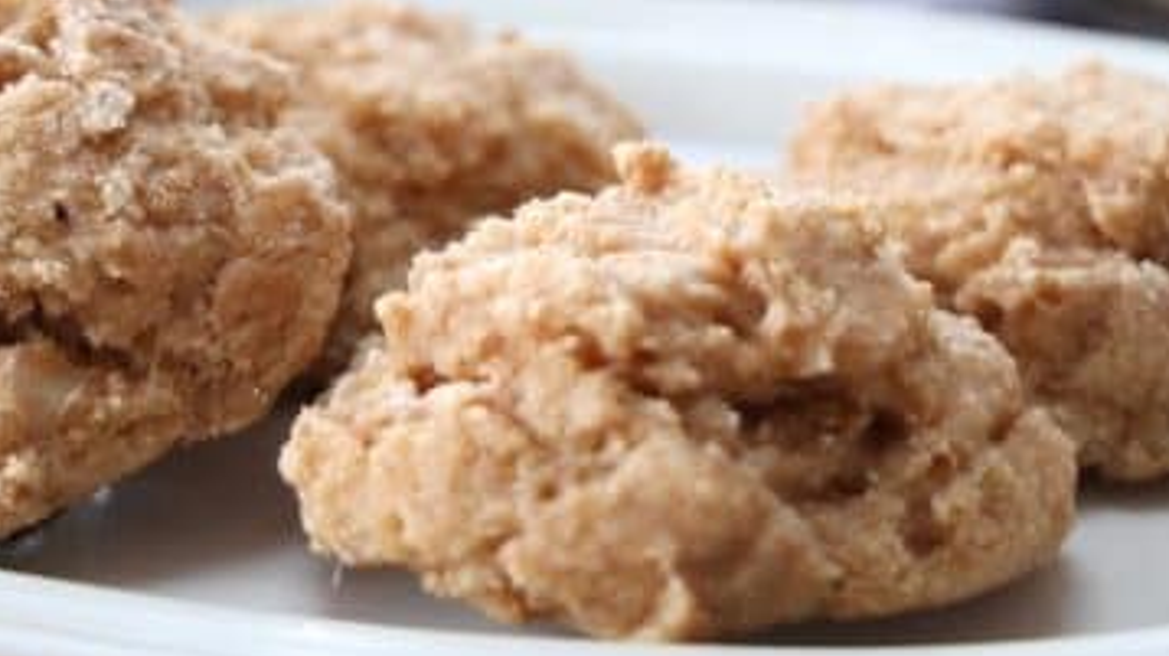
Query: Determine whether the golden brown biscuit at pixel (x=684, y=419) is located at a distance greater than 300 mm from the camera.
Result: yes
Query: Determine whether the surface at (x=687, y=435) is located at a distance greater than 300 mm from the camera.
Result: yes
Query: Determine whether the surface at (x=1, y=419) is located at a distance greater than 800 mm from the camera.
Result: no
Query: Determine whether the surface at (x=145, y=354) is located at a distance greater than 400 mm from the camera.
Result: yes
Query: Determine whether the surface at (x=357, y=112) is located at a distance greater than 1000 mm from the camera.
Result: no
